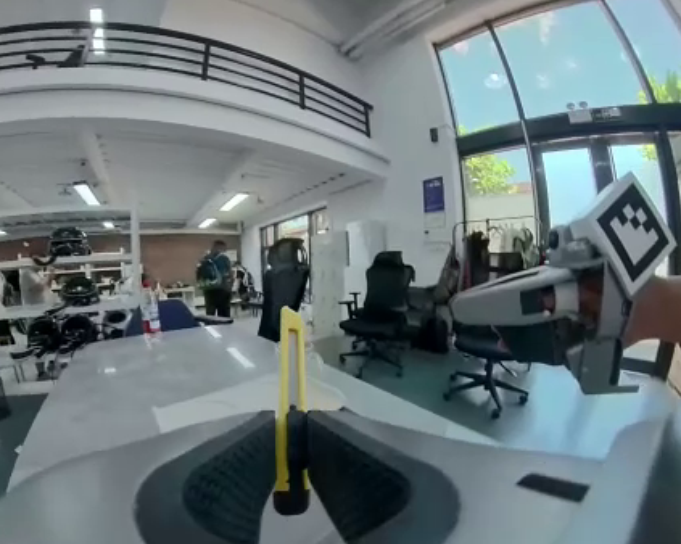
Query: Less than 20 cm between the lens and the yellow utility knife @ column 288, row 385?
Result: Yes
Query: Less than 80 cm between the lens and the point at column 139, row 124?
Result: No
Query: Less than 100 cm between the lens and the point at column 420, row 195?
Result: No
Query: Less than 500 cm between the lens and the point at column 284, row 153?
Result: Yes
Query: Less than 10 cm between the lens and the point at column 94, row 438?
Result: No
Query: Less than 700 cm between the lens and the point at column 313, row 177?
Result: Yes
